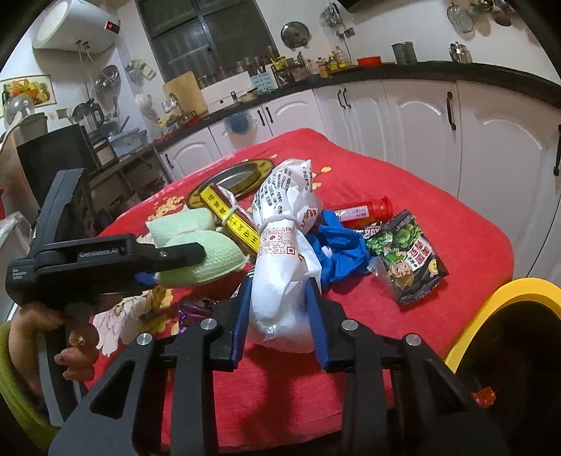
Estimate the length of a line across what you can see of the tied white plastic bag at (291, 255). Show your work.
True size ≈ 3.7 cm
Edges: (257, 255), (316, 256)
Apparent size = √((316 − 257)² + (256 − 255)²) = 59 px
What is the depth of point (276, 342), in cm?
10.6
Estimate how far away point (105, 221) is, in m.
0.905
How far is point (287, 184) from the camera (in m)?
0.188
